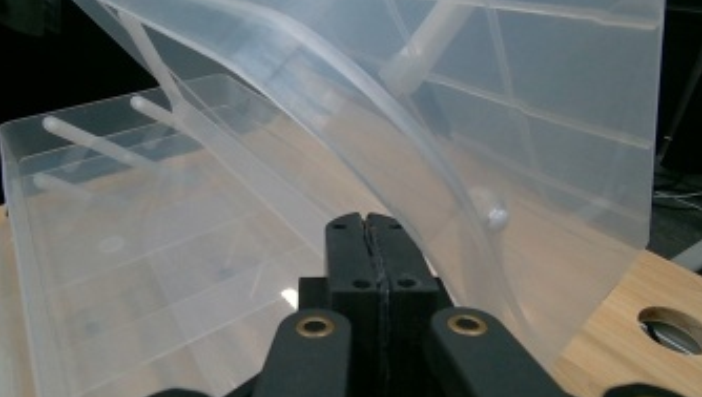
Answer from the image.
What is the distance between the spot at pixel (553, 263) and the lid at (471, 101), measured point to point in centimetres? Return JSON.
Answer:
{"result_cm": 7.6}
Measure the spot at pixel (503, 11) to the spot at pixel (553, 284), straight line. Answer in centimetres. Return JSON.
Answer:
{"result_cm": 9.9}
I'd like the distance from the camera to the spot at pixel (553, 284). Answer in centimetres. Return JSON.
Answer:
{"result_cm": 16.8}
Between the spot at pixel (682, 318) and the spot at pixel (503, 11), which is further from where the shot was taken? Return JSON.
Answer:
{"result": "spot at pixel (682, 318)"}
How far is the lid at (471, 101) from where the picture was taken in centimetres? Return JSON.
Answer:
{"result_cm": 12.4}
In this picture, how far from the camera is the spot at pixel (553, 263) in centimetres? Return JSON.
Answer:
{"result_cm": 16.6}
